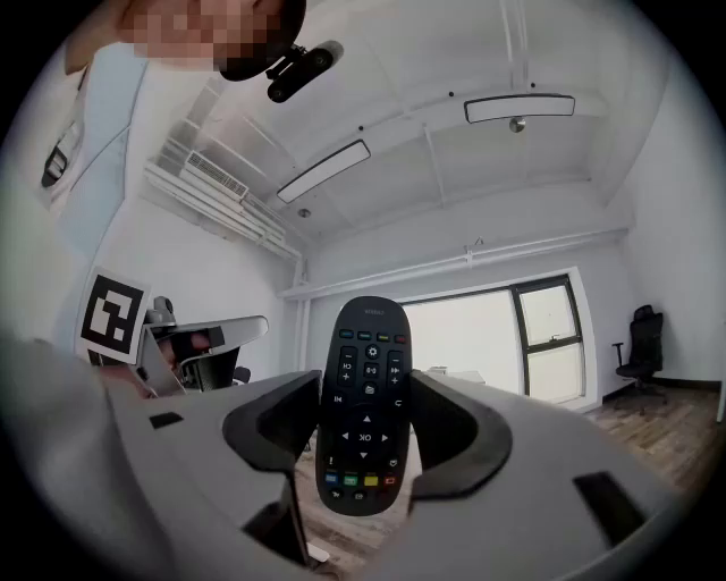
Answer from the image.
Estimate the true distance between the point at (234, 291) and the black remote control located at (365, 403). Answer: around 9.9 feet
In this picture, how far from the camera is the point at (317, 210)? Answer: around 9.0 feet
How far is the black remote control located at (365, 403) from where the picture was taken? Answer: around 0.3 feet
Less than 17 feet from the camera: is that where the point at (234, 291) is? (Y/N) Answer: Y
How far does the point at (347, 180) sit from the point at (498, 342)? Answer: around 10.0 feet
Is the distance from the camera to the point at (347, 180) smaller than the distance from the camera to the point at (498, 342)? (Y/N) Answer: N
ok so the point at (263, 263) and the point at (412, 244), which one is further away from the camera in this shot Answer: the point at (263, 263)
